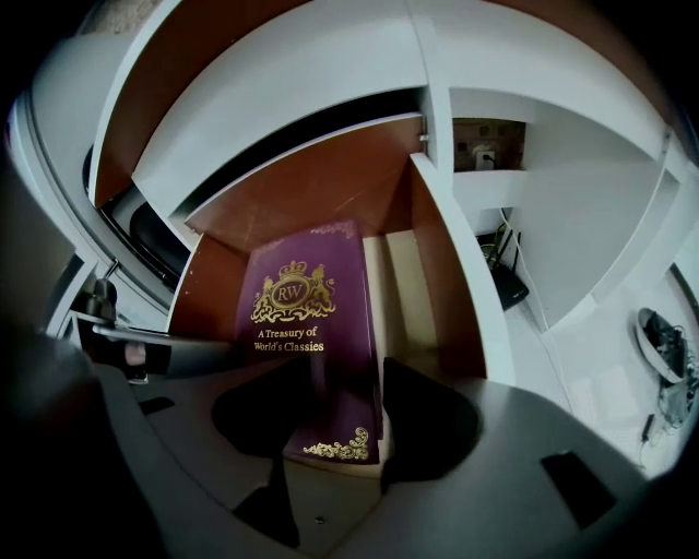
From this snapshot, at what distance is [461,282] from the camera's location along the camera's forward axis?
67mm

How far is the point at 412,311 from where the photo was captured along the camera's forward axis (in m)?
0.154

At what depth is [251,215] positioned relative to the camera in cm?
16.9

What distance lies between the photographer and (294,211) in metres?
0.167

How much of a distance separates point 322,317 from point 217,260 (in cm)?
19.9

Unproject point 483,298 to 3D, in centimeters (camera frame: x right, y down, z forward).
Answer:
(5.4, 0.9, 5.5)

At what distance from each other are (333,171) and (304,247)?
8.3cm

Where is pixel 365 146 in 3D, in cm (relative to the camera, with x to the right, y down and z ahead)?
(1.4, -10.1, 10.8)

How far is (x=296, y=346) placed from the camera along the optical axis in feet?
0.416

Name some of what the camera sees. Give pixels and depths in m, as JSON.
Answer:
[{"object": "book", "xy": [307, 307], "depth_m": 0.139}]

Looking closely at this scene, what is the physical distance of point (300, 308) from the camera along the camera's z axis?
0.461 feet

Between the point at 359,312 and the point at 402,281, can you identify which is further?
the point at 402,281

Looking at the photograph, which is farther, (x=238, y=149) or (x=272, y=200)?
(x=272, y=200)

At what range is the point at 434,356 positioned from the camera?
0.427 feet

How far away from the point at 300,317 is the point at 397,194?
14.6 cm

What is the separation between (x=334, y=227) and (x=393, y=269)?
0.079 metres

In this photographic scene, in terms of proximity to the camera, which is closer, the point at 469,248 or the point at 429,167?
the point at 469,248

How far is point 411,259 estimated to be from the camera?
176 mm
